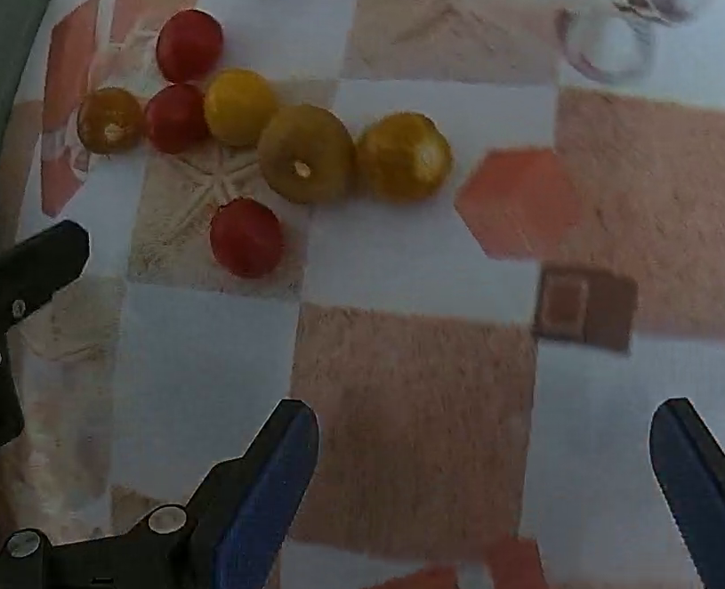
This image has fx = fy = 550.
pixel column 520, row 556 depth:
12.7 cm
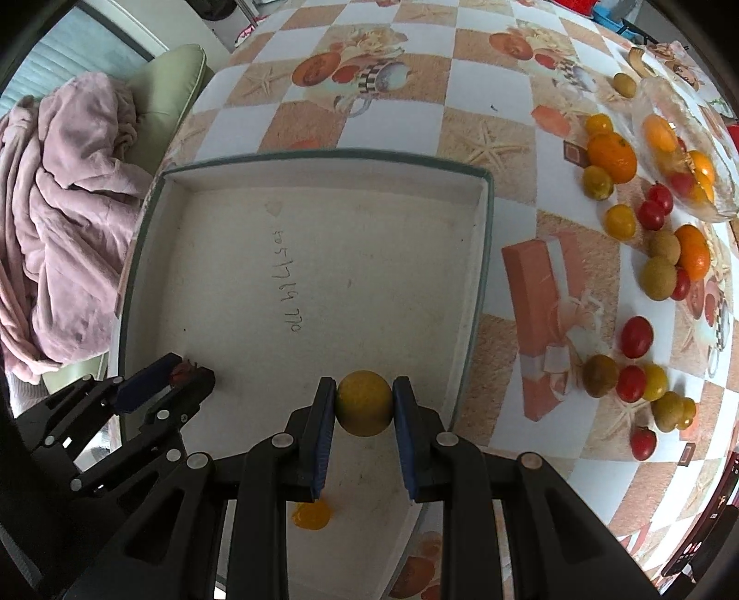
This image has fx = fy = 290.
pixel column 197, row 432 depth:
16.1 cm
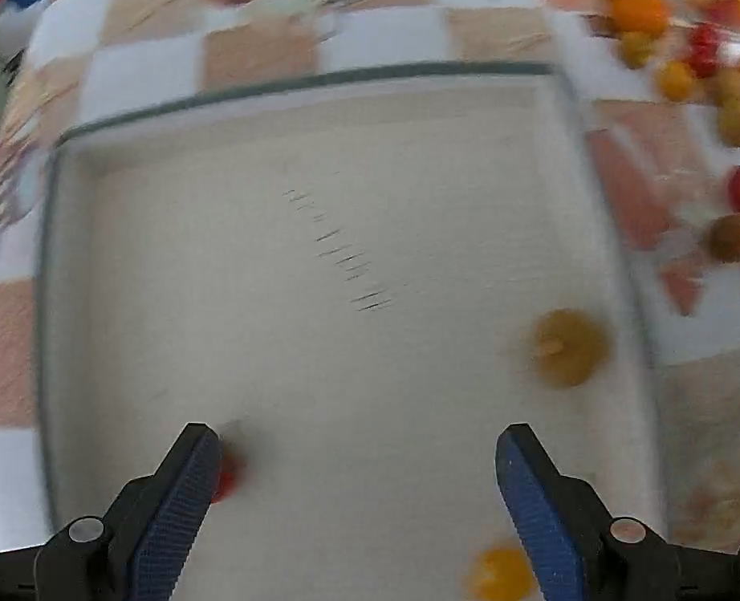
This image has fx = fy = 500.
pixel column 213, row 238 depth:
19.1 cm
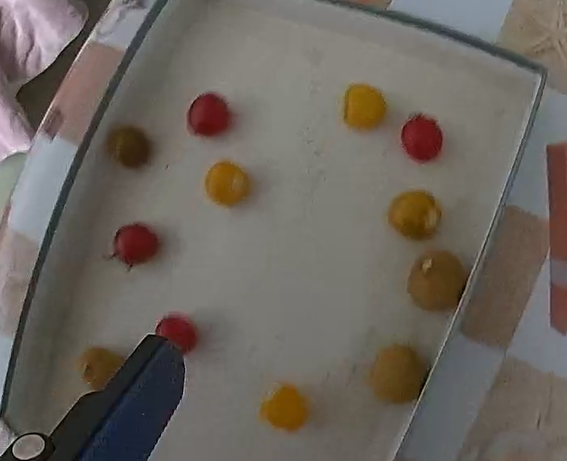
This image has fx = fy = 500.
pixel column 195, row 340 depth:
24.8 cm
